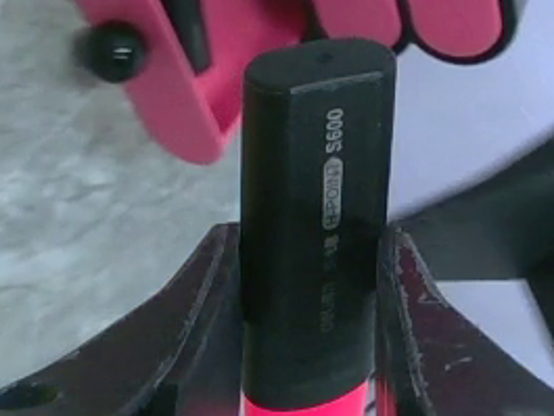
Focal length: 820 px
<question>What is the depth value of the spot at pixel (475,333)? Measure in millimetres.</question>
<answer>94 millimetres</answer>
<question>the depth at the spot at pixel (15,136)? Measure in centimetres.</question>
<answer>37.9 centimetres</answer>
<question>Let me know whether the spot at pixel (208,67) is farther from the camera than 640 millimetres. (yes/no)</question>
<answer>no</answer>
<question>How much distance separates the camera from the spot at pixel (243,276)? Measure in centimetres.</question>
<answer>13.7 centimetres</answer>
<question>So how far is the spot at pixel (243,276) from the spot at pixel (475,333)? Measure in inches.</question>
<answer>2.0 inches</answer>
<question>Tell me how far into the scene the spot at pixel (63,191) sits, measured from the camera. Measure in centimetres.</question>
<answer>40.9 centimetres</answer>
